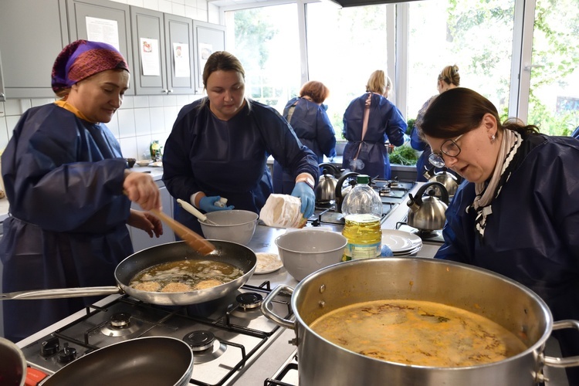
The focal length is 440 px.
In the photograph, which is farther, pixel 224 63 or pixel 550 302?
pixel 224 63

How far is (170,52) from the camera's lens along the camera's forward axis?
4391mm

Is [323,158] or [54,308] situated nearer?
[54,308]

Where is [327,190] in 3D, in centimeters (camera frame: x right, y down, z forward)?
(23, -2, 259)

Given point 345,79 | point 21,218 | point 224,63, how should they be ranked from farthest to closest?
point 345,79
point 224,63
point 21,218

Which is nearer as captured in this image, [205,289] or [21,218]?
[205,289]

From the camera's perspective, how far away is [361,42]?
5.41 m

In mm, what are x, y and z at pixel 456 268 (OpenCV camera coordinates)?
(375, 169, 987)

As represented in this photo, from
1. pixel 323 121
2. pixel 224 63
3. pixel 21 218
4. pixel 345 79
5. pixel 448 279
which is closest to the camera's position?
pixel 448 279

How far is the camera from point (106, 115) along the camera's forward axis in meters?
1.76

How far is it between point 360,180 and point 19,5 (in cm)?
271

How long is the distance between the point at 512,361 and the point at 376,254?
2.58ft

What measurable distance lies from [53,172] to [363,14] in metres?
4.66

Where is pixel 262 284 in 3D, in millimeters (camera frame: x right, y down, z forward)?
(-85, 292, 1405)

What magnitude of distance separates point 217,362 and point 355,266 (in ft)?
1.28

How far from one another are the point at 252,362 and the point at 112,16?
3584 millimetres

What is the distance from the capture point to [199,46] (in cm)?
477

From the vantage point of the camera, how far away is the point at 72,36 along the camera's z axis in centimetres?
340

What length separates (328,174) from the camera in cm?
279

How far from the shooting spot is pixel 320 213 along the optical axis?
234 centimetres

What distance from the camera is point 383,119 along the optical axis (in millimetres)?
4699

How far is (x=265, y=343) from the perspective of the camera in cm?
110

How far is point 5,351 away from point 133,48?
145 inches
